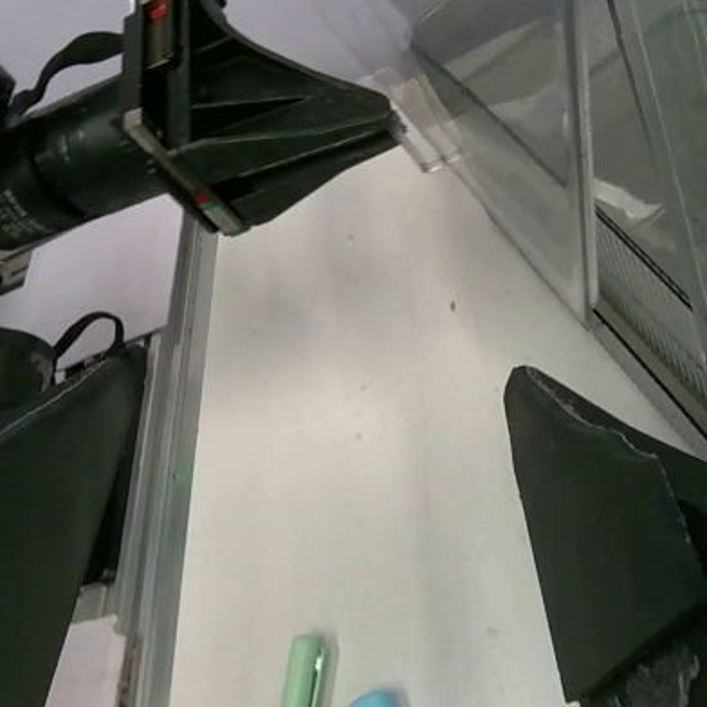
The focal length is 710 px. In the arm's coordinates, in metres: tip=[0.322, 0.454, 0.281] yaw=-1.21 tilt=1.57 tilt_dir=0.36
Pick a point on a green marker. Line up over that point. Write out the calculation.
Green marker: pixel (307, 651)
Going straight down, the gripper lands at: (584, 645)
Offset right in the picture ≈ -0.139 m
Offset up in the picture ≈ 0.009 m
Picture right, in the arm's axes = (cos(yaw), sin(yaw)) = (cos(-1.21), sin(-1.21)) = (0.353, -0.936)
Picture up, in the arm's axes = (-sin(yaw), cos(yaw)) = (0.936, 0.353)
Move = offset right × picture right + offset up × picture up = -0.139 × (0.353, -0.936) + 0.009 × (0.936, 0.353) = (-0.041, 0.133) m
Goal = tip + move = (0.322, 0.454) + (-0.041, 0.133) = (0.281, 0.587) m
Distance to move = √((-0.041)² + 0.133²) = 0.139 m
Lined up already (within 0.02 m)? 0.139 ≥ 0.02, so no
